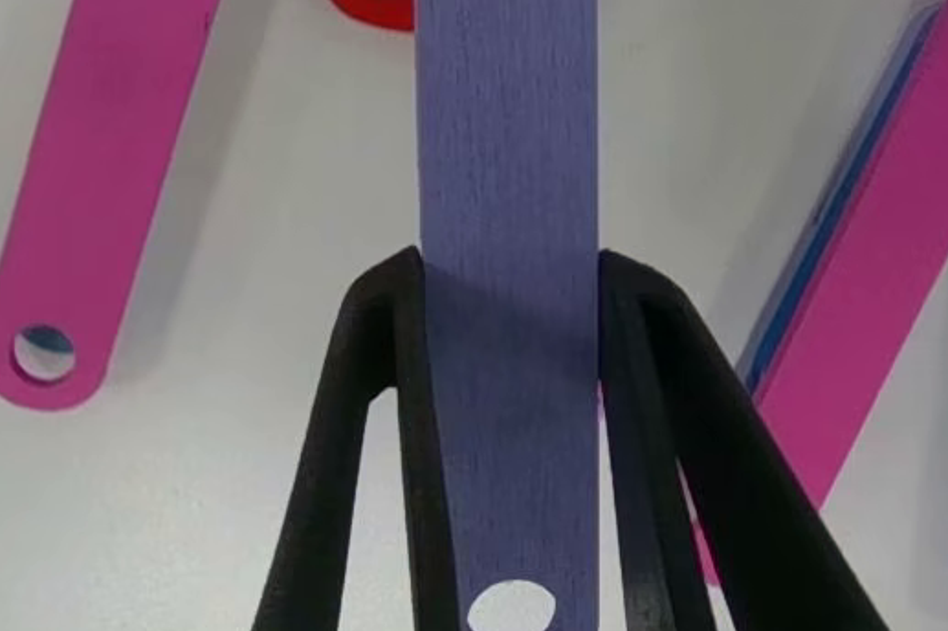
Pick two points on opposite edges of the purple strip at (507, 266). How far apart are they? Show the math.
Actual size ≈ 1.8 cm
Edge pixels: (423, 267), (596, 266)
Size in pixels = √((596 - 423)² + (267 - 266)²) = 173 px
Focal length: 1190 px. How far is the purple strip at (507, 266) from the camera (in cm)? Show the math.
Distance from the camera = focal length · actual size / size in pixels = 1190 · 1.8 / 173 = 12.4 cm
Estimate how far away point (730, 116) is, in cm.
19.9
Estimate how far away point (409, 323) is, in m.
0.118
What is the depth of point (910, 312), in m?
0.201
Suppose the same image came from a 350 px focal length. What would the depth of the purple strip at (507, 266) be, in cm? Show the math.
Distance from the camera = focal length · actual size / size in pixels = 350 · 1.8 / 173 = 3.6 cm
